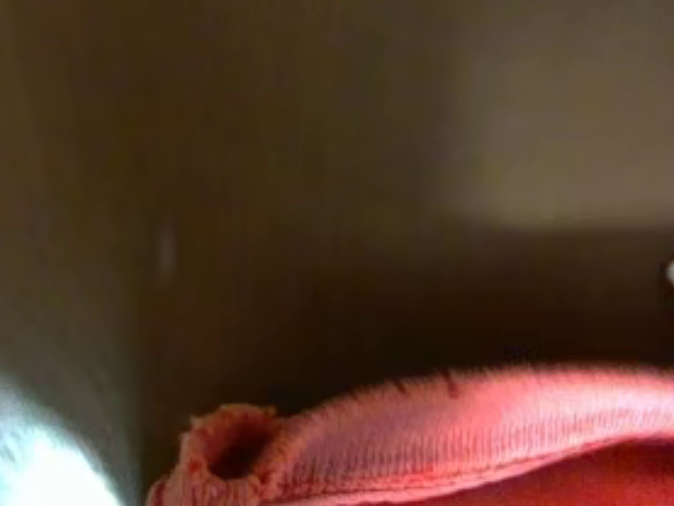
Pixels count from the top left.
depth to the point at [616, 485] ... 10.0 cm
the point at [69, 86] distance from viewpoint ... 6.9 cm
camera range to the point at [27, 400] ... 8.3 cm
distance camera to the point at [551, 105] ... 8.3 cm
